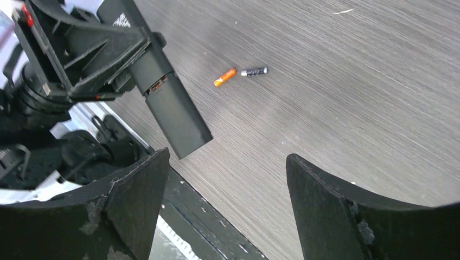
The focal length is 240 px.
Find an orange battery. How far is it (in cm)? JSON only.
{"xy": [225, 77], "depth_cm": 38.9}
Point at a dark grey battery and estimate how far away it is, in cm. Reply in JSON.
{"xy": [254, 71], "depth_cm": 36.9}
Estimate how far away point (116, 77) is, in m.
0.230
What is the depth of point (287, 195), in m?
0.373
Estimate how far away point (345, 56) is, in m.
0.324
